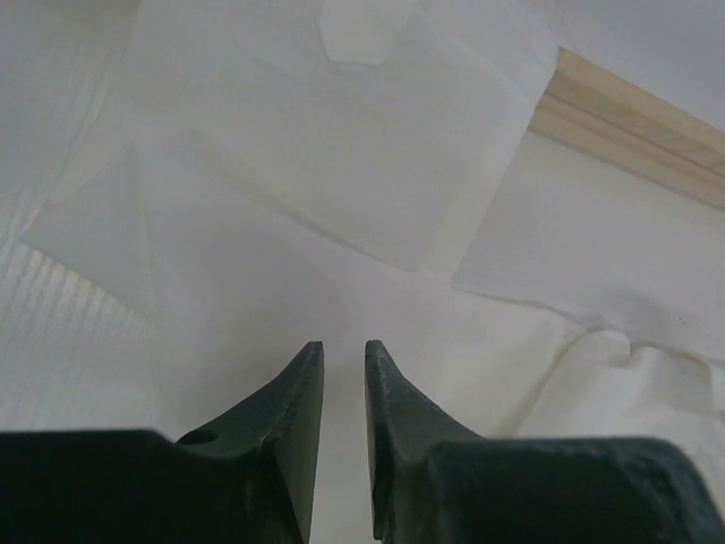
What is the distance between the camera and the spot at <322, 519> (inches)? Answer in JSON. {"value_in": 7.4}
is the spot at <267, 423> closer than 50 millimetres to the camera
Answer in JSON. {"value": false}
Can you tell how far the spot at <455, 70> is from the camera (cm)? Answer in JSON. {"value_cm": 16.0}
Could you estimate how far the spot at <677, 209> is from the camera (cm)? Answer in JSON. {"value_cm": 27.2}
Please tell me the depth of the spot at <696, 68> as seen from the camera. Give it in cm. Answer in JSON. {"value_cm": 27.9}
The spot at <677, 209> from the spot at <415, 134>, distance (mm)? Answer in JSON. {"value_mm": 201}
